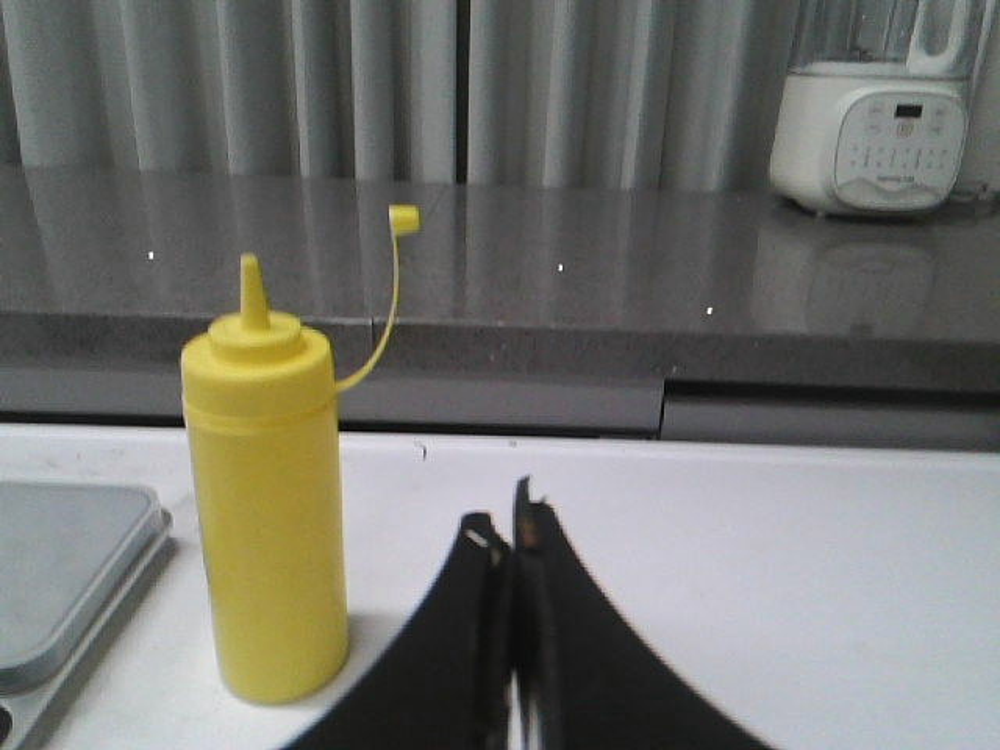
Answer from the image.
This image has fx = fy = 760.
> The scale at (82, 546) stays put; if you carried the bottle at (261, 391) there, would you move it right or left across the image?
Left.
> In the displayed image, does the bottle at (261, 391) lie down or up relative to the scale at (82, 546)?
Up.
